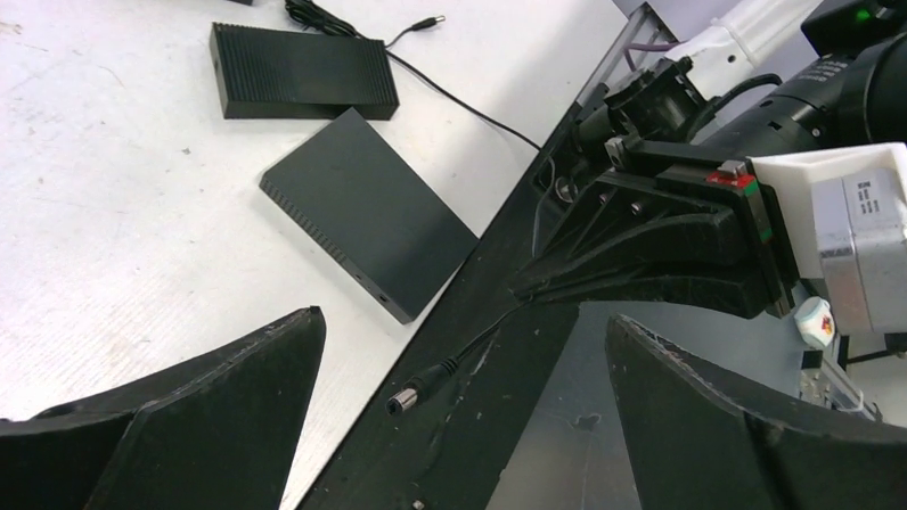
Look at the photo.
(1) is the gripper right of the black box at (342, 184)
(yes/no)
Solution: yes
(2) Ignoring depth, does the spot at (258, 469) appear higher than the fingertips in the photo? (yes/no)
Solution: No.
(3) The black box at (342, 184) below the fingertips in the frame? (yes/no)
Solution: No.
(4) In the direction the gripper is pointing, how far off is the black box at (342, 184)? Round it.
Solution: 0.21 meters from the fingertips.
